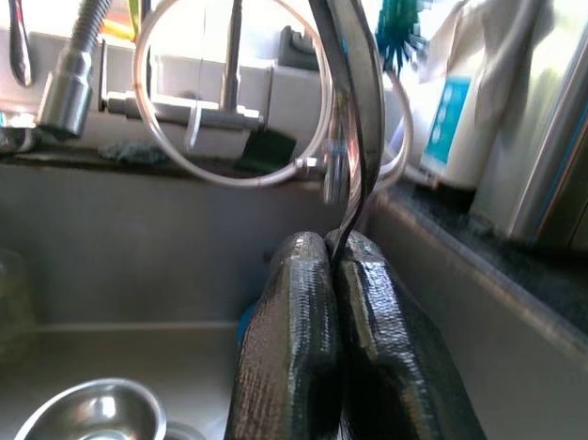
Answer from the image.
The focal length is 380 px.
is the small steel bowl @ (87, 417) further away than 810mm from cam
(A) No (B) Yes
(A)
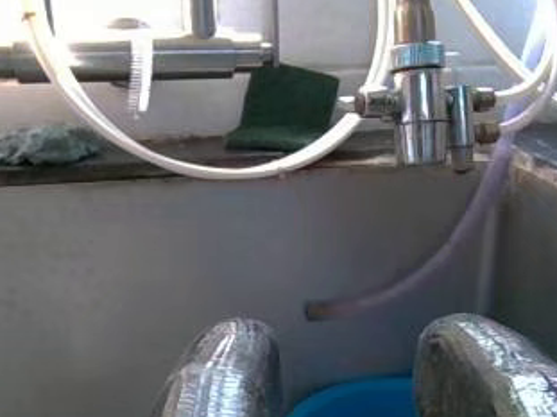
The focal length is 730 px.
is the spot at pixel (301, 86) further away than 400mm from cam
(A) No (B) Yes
(B)
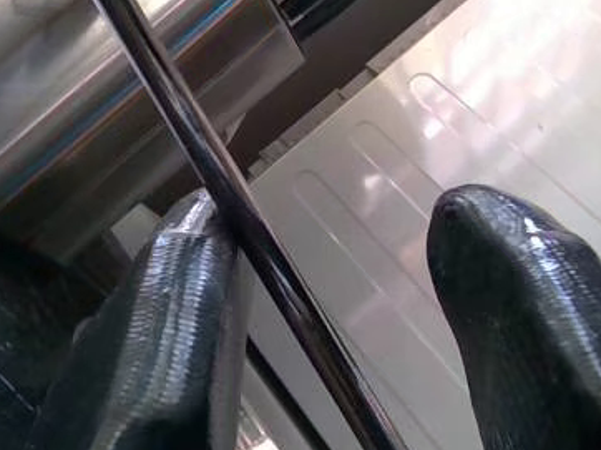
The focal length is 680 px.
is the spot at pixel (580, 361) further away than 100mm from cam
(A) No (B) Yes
(A)
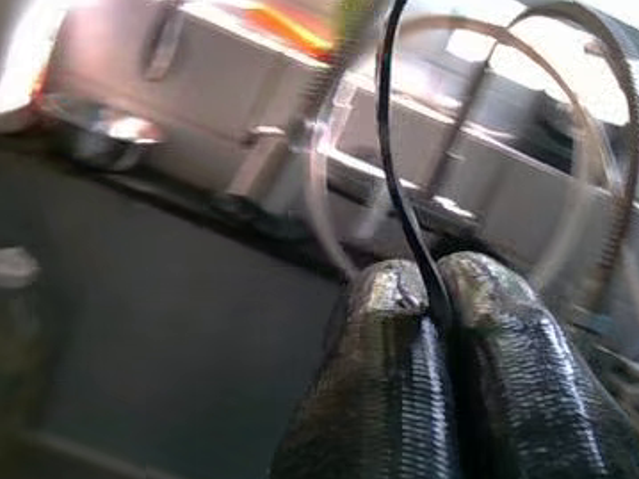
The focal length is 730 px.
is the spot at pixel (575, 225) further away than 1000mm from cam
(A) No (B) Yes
(A)
